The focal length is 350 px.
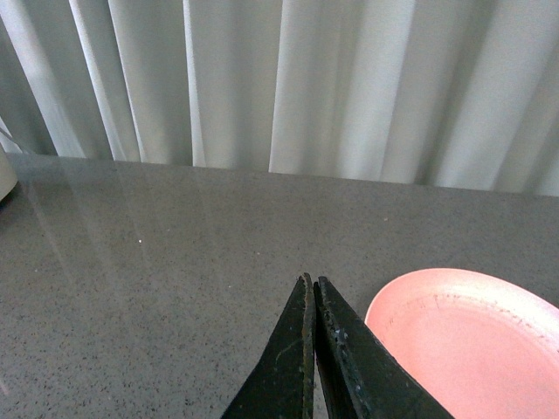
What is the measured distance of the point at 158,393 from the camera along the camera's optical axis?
31.4cm

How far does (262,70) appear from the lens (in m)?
0.568

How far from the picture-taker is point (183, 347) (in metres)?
0.354

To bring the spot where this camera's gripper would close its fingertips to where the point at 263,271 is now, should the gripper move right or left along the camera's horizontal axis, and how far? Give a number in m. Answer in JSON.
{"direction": "left", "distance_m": 0.029}

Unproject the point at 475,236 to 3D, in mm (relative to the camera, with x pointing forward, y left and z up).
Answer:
(511, -290, -32)

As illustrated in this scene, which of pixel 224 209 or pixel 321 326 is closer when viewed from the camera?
pixel 321 326

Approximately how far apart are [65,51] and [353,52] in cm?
49.5

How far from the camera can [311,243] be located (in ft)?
1.624

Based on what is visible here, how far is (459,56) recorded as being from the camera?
0.517 meters

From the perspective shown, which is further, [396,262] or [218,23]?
[218,23]

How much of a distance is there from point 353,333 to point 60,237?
1.810 feet

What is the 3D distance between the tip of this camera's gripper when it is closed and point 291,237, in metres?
0.406

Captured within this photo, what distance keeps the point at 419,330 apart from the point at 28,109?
2.671 feet

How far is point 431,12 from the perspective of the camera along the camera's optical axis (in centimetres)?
47.7

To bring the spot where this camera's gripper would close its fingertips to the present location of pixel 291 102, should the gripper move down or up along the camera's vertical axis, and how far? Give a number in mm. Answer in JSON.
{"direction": "up", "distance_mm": 204}

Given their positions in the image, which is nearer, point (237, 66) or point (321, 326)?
point (321, 326)

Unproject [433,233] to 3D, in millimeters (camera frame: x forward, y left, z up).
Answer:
(517, -231, -28)

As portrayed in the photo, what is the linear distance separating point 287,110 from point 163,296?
0.349 m

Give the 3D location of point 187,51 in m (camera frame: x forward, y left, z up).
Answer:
(0.534, 0.141, 0.252)

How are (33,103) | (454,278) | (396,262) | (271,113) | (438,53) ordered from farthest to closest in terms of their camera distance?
(33,103) > (271,113) > (438,53) > (396,262) > (454,278)

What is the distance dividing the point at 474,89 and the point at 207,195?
1.522 ft

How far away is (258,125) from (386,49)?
24.2 cm

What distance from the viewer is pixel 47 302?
40.5 cm

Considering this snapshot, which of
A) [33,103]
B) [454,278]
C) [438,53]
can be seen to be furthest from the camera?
[33,103]

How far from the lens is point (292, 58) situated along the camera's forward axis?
1.727 ft

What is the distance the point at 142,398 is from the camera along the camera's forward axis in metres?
0.309

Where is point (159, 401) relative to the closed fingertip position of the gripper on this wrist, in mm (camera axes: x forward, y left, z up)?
(205, 115, -145)
